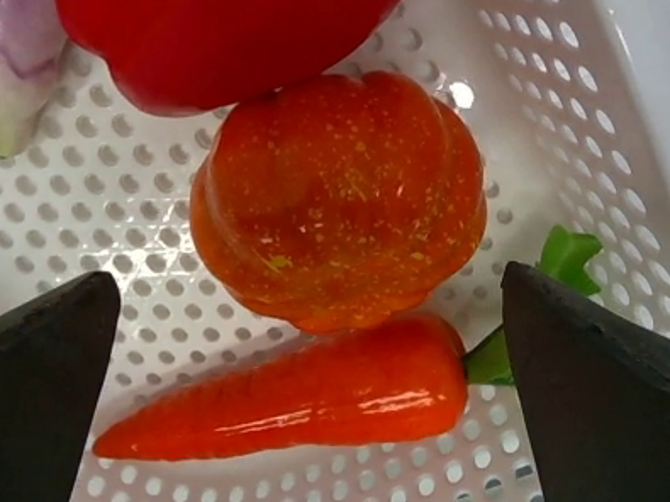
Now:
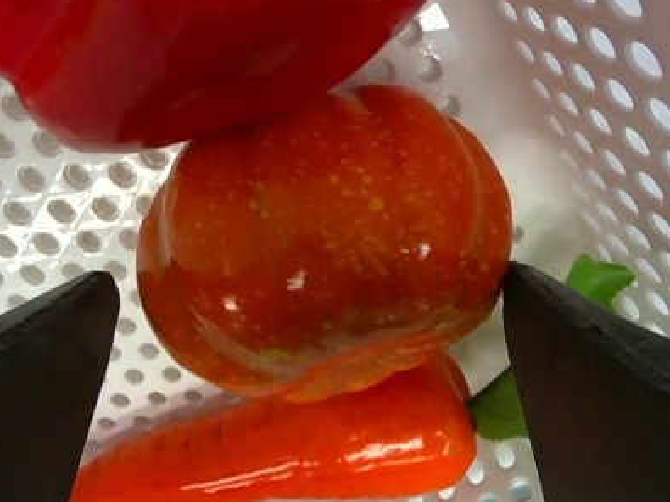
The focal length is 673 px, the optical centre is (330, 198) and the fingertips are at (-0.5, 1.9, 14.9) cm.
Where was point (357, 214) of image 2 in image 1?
[344, 152]
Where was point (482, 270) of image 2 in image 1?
[449, 210]
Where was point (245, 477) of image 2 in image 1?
[270, 420]
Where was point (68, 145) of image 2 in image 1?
[140, 110]
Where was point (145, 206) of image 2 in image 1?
[195, 176]
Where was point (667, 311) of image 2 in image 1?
[628, 299]
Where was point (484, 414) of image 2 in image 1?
[475, 366]
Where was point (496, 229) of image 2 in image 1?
[462, 180]
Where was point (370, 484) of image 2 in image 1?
[377, 428]
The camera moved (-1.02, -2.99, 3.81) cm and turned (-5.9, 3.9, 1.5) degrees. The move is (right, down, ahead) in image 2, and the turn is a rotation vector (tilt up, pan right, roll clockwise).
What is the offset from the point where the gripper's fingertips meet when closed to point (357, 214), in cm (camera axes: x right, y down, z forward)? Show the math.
In image 1: (344, 152)
Lens distortion: small
With the camera's turn undone = (344, 152) rotated by (5.9, -3.9, -1.5) degrees = (296, 82)
Shift in y = 82 − 214 = -132 px
Pixels from centre = 82 − 198 = -116 px
Depth = (focal length × move down − pixels from centre × move ahead) ÷ shift = (673 × (-2.99) − (-116) × 3.81) ÷ (-132) = (-2012.27 − (-441.96)) ÷ (-132) = -1570.31 ÷ (-132) = 11.9 cm
Right of the camera = (x − centre x) × depth ÷ focal length = (357 − 330) × 11.9 ÷ 673 = 0.5 cm
Down from the camera = (y − centre y) × depth ÷ focal length = (214 − 198) × 11.9 ÷ 673 = 0.3 cm
Offset = (right, down, depth) − fingertips = (0.5, 0.3, 11.9) − (-0.5, 1.9, 14.9) = (1.0, -1.6, -3.0) cm
Between the fingers? no
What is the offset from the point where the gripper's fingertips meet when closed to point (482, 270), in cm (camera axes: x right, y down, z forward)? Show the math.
In image 1: (449, 210)
Lens distortion: small
With the camera's turn undone = (449, 210) rotated by (5.9, -3.9, -1.5) degrees = (402, 138)
Shift in y = 138 − 270 = -132 px
Pixels from centre = 138 − 198 = -60 px
Depth = (focal length × move down − pixels from centre × move ahead) ÷ shift = (673 × (-2.99) − (-60) × 3.81) ÷ (-132) = (-2012.27 − (-228.6)) ÷ (-132) = -1783.67 ÷ (-132) = 13.5 cm
Right of the camera = (x − centre x) × depth ÷ focal length = (482 − 330) × 13.5 ÷ 673 = 3.0 cm
Down from the camera = (y − centre y) × depth ÷ focal length = (270 − 198) × 13.5 ÷ 673 = 1.4 cm
Offset = (right, down, depth) − fingertips = (3.0, 1.4, 13.5) − (-0.5, 1.9, 14.9) = (3.5, -0.5, -1.4) cm
Between the fingers? maybe
